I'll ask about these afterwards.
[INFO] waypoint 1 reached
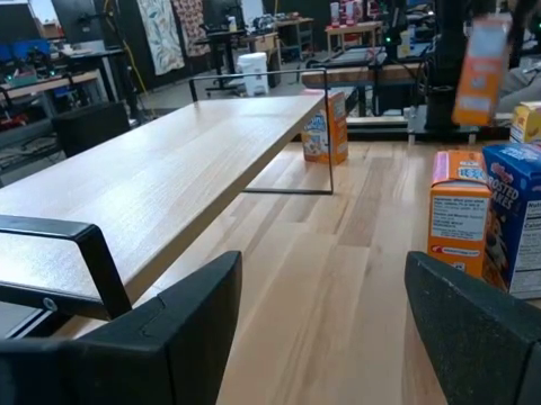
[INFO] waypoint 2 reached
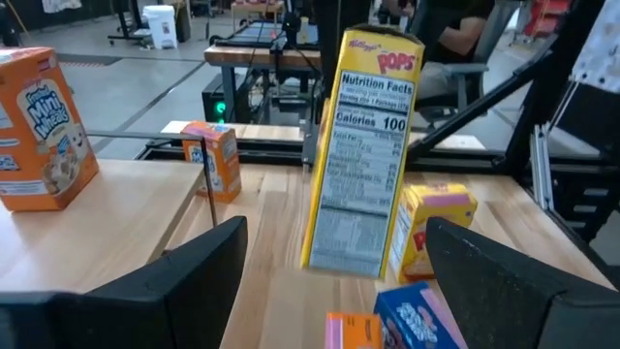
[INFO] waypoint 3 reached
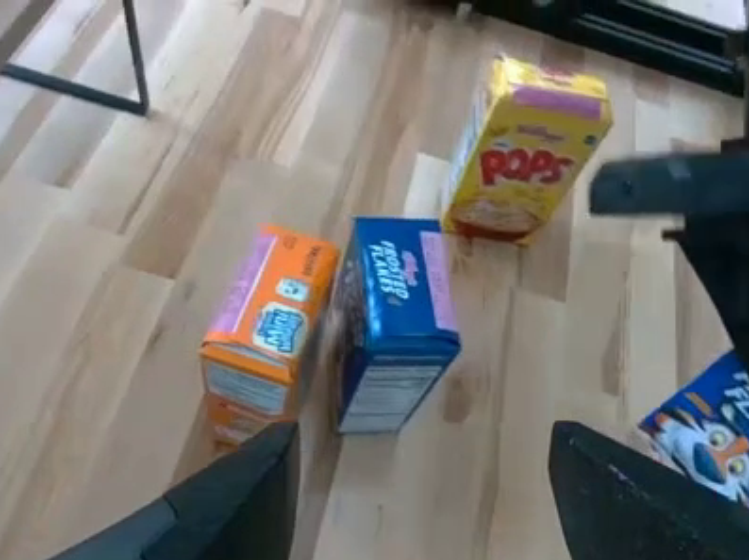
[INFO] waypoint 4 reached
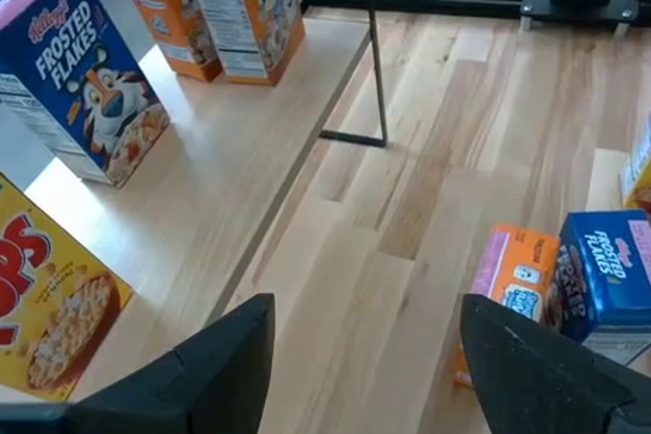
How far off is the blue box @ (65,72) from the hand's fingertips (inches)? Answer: 10.0
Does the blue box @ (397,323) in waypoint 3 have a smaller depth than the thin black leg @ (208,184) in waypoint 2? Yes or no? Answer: Yes.
